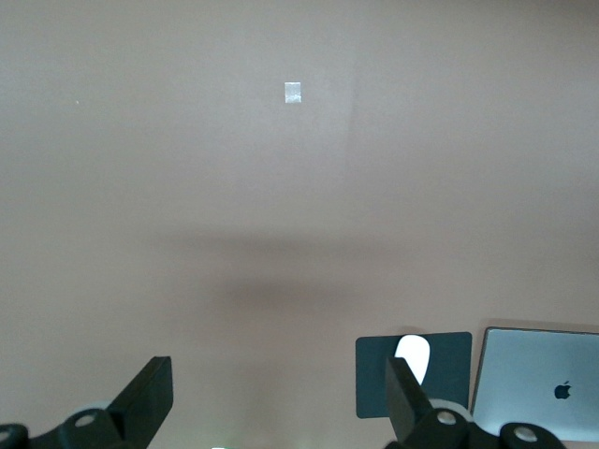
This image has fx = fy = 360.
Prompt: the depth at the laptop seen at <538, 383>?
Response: Approximately 64.9 cm.

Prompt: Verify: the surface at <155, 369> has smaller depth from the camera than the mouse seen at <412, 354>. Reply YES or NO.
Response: YES.

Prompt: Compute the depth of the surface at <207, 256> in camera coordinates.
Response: I'd say 59.7 cm.

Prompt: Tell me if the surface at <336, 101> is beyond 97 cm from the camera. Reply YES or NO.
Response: NO.

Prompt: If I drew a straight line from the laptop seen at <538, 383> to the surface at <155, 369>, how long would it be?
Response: That's roughly 73.9 cm.

